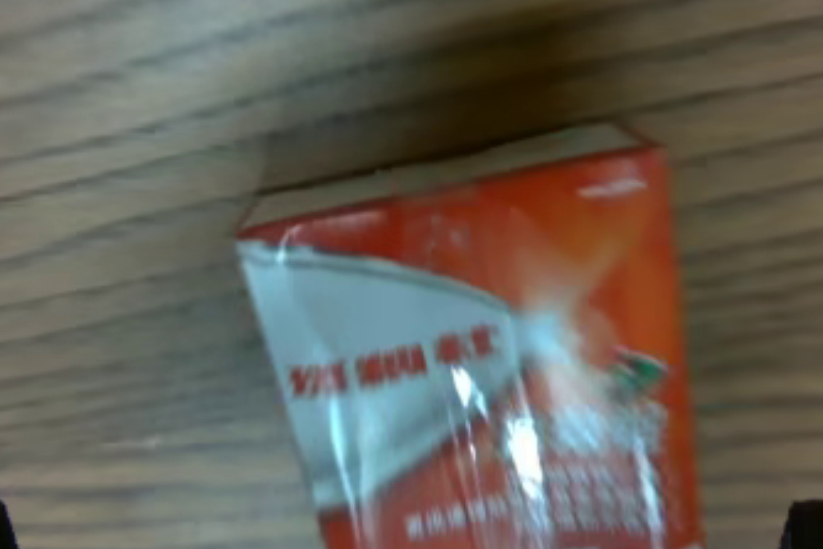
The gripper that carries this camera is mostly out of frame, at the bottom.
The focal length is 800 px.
Seen from the gripper's frame, the fingertips reach the orange-red box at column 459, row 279 by moving 1.2 centimeters to the right, 1.4 centimeters up and 4.3 centimeters forward.
